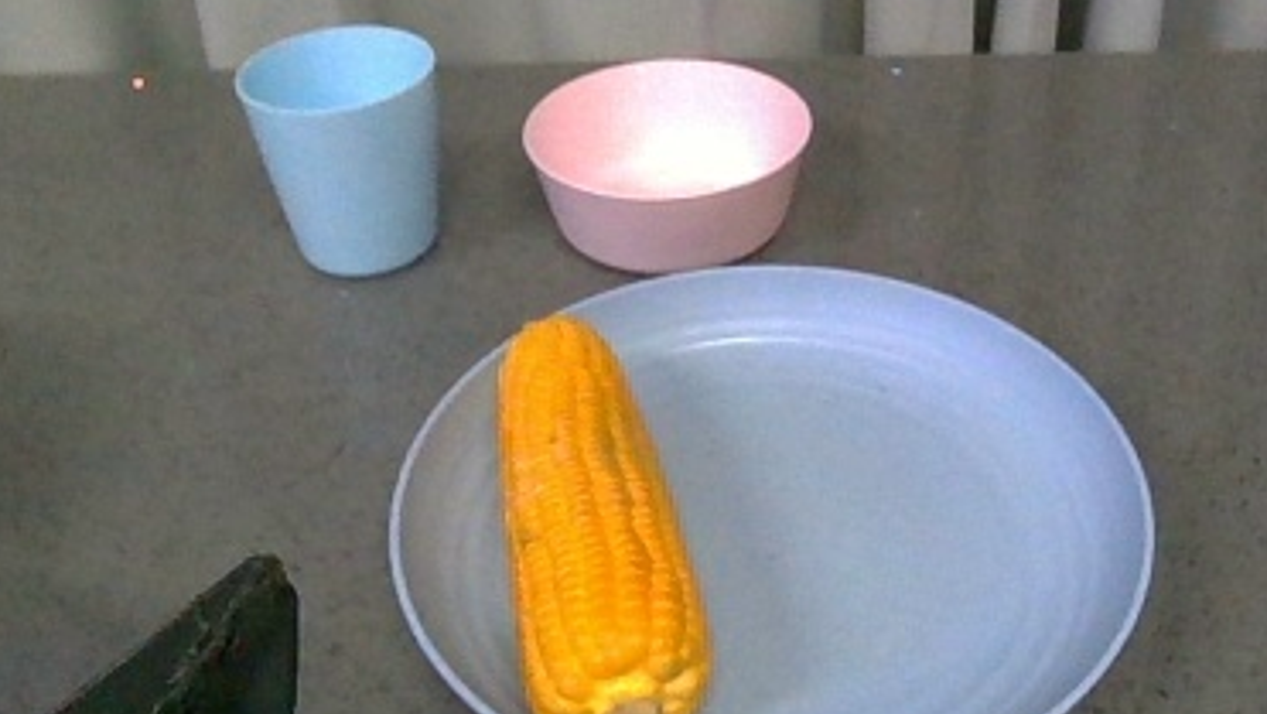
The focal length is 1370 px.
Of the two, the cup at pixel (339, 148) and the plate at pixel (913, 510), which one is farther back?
cup
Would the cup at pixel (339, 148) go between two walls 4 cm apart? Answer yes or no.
no
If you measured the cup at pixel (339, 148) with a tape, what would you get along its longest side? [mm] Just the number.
103
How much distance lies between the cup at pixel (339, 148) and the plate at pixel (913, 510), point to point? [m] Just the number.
0.249
